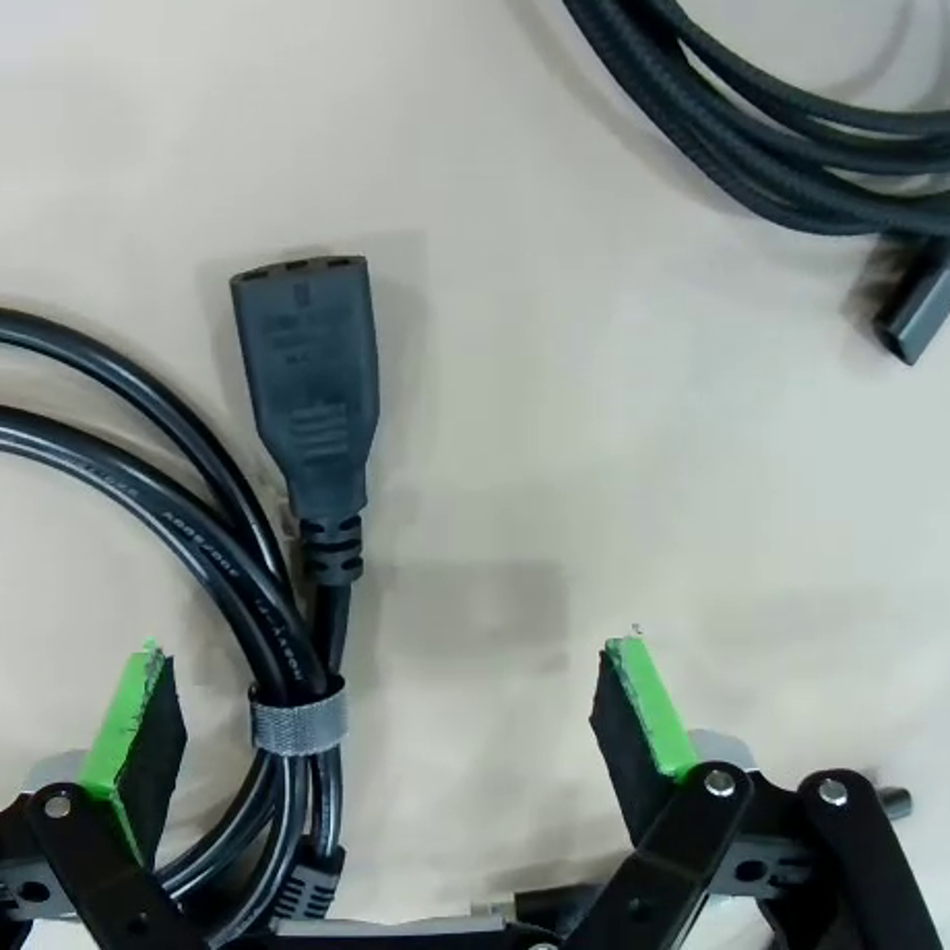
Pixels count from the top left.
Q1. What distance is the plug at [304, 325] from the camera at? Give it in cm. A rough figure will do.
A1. I'd say 12 centimetres.

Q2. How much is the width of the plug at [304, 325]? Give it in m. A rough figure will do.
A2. Roughly 0.02 metres.

